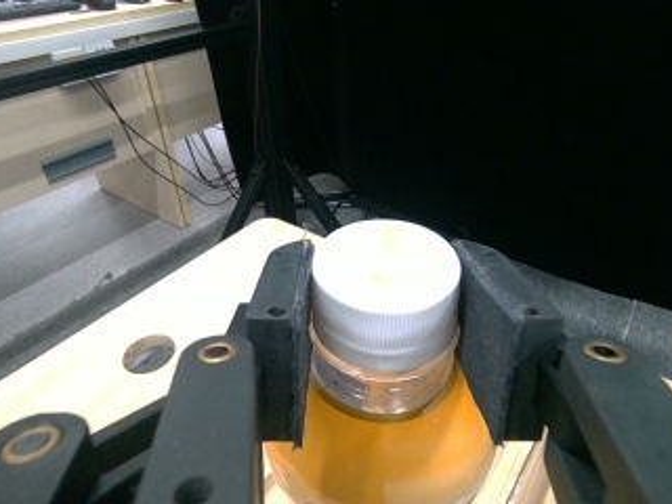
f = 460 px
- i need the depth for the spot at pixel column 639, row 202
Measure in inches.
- 43.0 inches
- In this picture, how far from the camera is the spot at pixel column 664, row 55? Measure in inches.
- 36.5 inches
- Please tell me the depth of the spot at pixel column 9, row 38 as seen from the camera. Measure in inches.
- 43.6 inches
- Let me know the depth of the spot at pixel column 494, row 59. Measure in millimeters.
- 1126 millimeters
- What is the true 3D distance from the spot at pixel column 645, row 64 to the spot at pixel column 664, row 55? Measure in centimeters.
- 3.4 centimeters
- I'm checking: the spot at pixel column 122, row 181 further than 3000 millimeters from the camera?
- No
